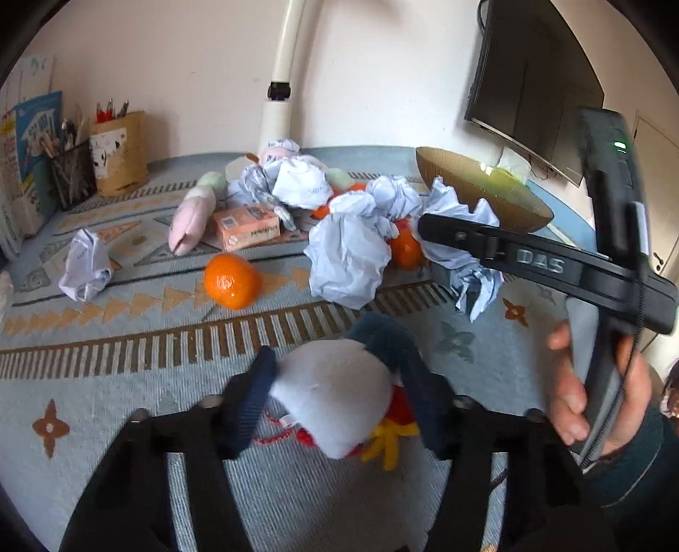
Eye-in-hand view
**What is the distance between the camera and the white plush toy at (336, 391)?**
Roughly 10.1 cm.

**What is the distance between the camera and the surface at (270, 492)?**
Roughly 9.2 cm.

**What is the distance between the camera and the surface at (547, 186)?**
Roughly 80.7 cm.

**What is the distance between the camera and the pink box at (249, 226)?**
Roughly 21.8 cm.

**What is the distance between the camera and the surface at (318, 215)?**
Roughly 27.1 cm.

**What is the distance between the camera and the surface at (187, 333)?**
Roughly 14.9 cm.

